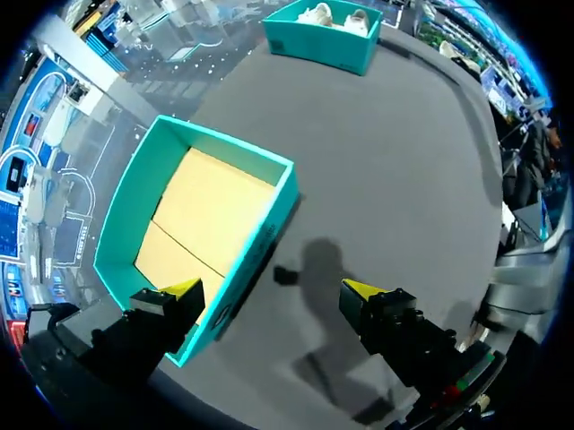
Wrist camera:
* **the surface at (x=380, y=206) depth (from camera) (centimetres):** 34.2
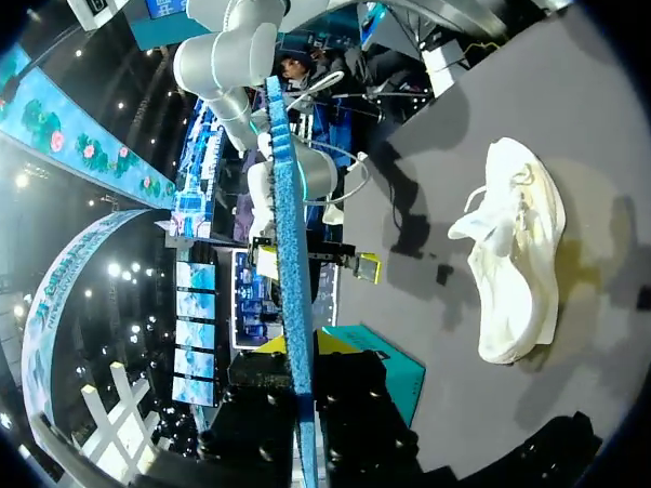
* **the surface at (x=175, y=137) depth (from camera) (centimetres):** 439.4
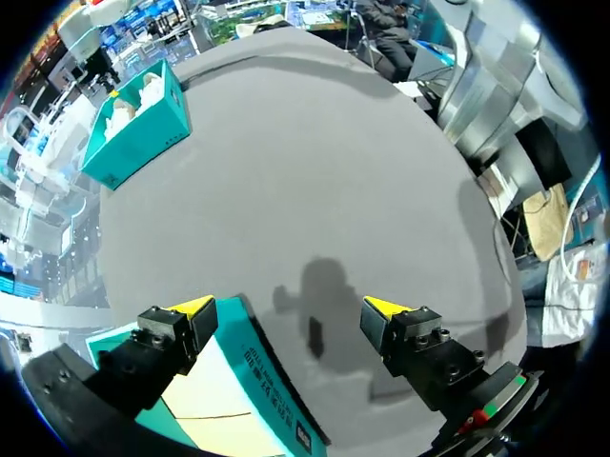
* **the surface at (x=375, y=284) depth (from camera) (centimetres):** 31.1
